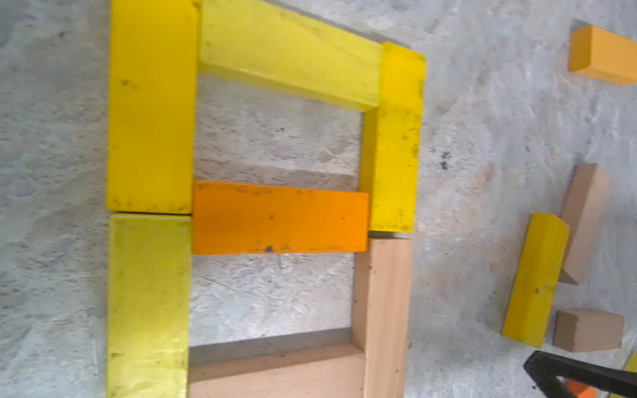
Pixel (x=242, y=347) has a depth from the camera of 15.4 cm.
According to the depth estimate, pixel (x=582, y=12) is 29.3 cm from the camera.
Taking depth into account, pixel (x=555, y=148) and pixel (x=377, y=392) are 22.8 cm apart.
